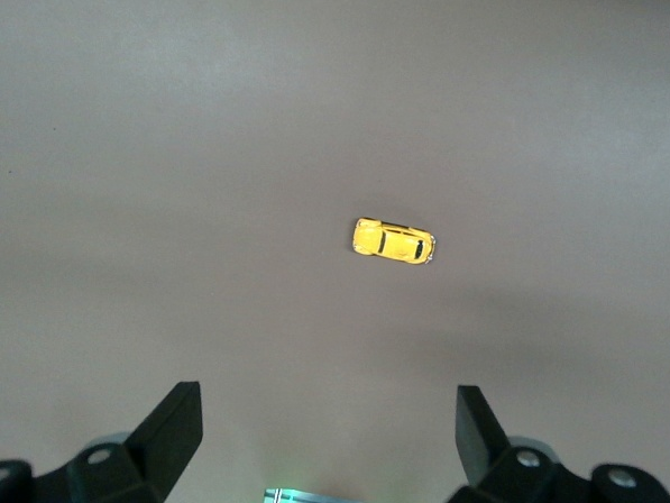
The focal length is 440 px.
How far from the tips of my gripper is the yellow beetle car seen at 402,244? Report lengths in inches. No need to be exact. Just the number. 16
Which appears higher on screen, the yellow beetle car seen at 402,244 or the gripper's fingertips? the yellow beetle car seen at 402,244
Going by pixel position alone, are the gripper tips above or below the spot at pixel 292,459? above
